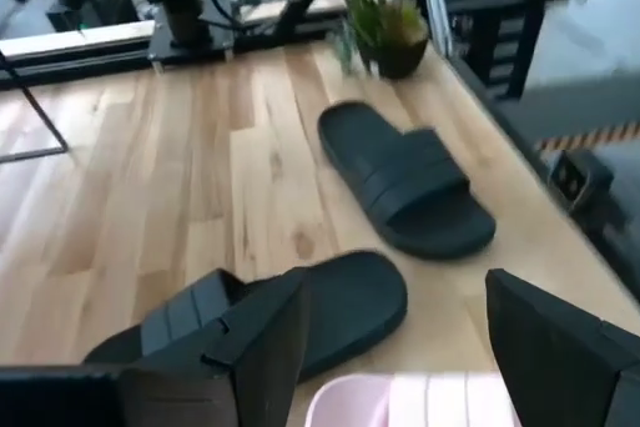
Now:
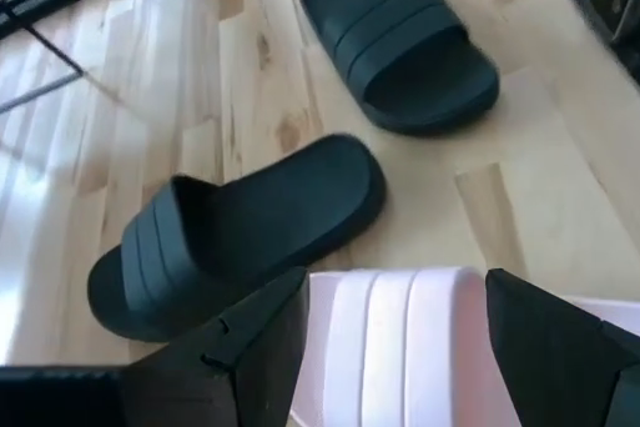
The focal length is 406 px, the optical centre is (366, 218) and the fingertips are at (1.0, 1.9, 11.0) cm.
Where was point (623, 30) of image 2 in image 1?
[577, 203]
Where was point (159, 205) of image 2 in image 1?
[198, 296]
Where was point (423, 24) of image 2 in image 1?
[439, 173]
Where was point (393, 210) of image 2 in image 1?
[409, 322]
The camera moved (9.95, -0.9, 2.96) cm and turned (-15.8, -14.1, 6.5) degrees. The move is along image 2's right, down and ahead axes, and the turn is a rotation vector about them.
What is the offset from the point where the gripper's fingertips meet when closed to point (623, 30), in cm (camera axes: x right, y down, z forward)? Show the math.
Match in image 1: (577, 203)
Lens distortion: small
Without the rotation = (577, 203) rotated by (15.8, 14.1, -6.5) degrees = (736, 34)
Shift in x = 736 - 623 = 113 px
Pixels from centre = 736 - 366 = 370 px
Depth = (focal length * move right - pixels from centre * move ahead) / shift = (406 * 9.95 - 370 * 2.96) / 113 = (4039.7 - 1095.2) / 113 = 2944.5 / 113 = 26.1 cm
Right of the camera ≈ 16.8 cm
Down from the camera ≈ -12.2 cm
Offset = (right, down, depth) - fingertips = (16.8, -12.2, 26.1) - (1.0, 1.9, 11.0) = (15.8, -14.1, 15.1) cm
Would closing now pinch that exact spot? no
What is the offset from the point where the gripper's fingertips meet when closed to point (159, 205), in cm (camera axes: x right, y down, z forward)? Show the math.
Match in image 1: (198, 296)
Lens distortion: small
Without the rotation = (198, 296) rotated by (15.8, 14.1, -6.5) degrees = (311, 193)
Shift in x = 311 - 159 = 152 px
Pixels from centre = 311 - 366 = -55 px
Depth = (focal length * move right - pixels from centre * move ahead) / shift = (406 * 9.95 - (-55) * 2.96) / 152 = (4039.7 - (-162.8)) / 152 = 4202.5 / 152 = 27.6 cm
Right of the camera ≈ -14.3 cm
Down from the camera ≈ -0.9 cm
Offset = (right, down, depth) - fingertips = (-14.3, -0.9, 27.6) - (1.0, 1.9, 11.0) = (-15.3, -2.8, 16.6) cm
Would closing now pinch that exact spot? no
